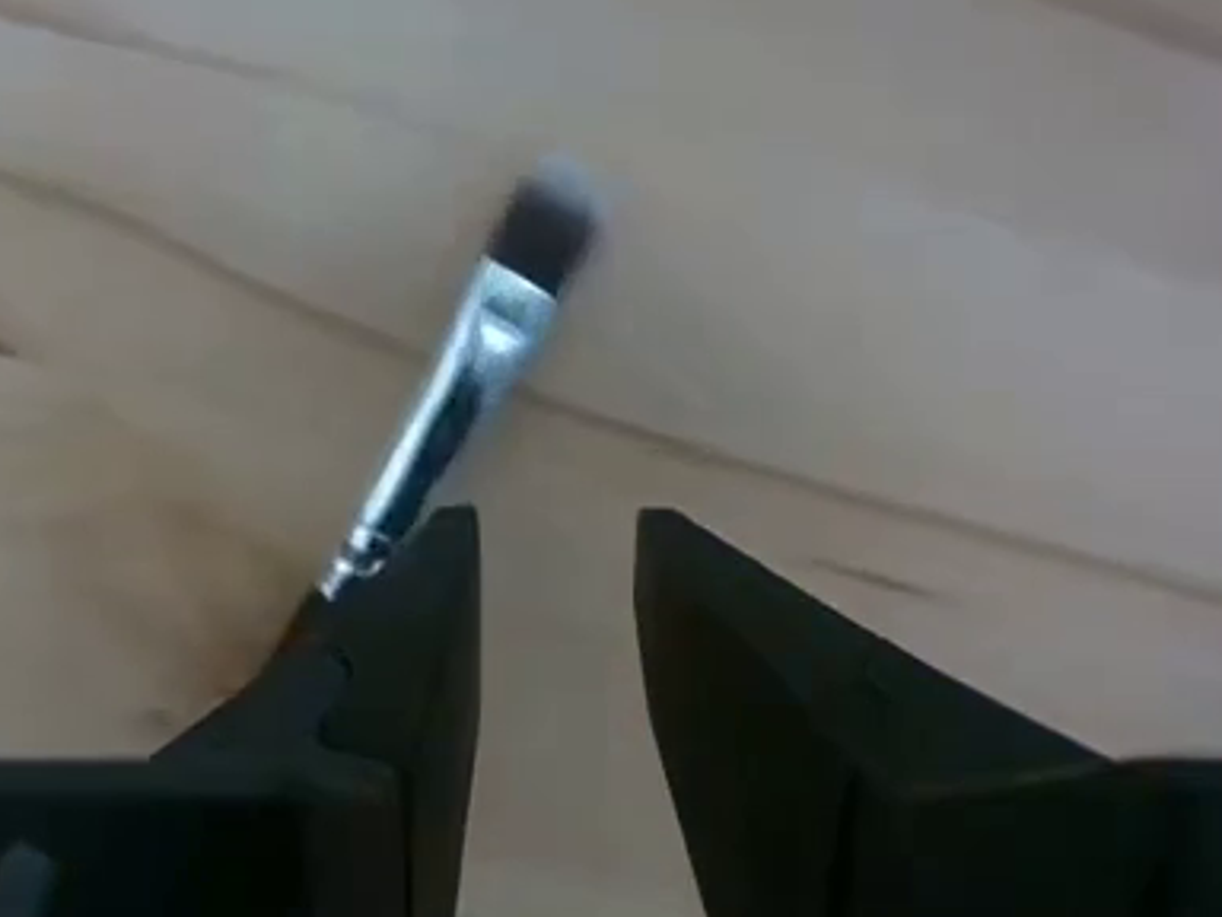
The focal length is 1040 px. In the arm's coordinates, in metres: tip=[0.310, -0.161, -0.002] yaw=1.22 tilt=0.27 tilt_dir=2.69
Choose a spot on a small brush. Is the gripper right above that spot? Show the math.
Small brush: pixel (463, 409)
Spot straight below the gripper: (547, 518)
Error right in the picture ≈ -0.010 m
Error up in the picture ≈ 0.013 m
Picture right, in the arm's axes = (cos(yaw), sin(yaw)) = (cos(1.22), sin(1.22)) = (0.344, 0.939)
Picture up, in the arm's axes = (-sin(yaw), cos(yaw)) = (-0.939, 0.344)
Move = error right · picture right + error up · picture up = -0.010 · (0.344, 0.939) + 0.013 · (-0.939, 0.344) = (-0.016, -0.005) m
Target = tip + move = (0.310, -0.161) + (-0.016, -0.005) = (0.294, -0.166) m
Length of the move = √((-0.016)² + (-0.005)²) = 0.017 m
Lined up (within 0.02 m)? 0.017 < 0.02, so yes
